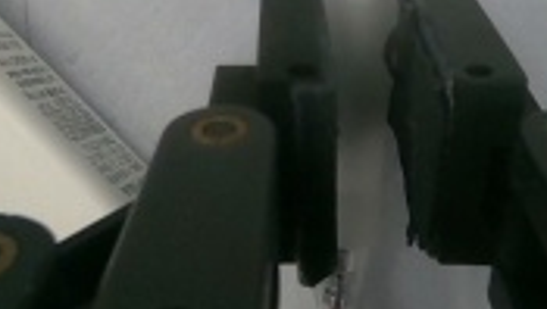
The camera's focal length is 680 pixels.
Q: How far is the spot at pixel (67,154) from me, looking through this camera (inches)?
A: 4.0 in
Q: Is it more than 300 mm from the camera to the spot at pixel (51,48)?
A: no
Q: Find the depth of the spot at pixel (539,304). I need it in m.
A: 0.076 m
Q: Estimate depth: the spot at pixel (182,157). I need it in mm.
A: 76 mm
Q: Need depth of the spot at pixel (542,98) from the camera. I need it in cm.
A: 10.4 cm
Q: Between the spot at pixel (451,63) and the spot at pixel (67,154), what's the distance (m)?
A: 0.057 m
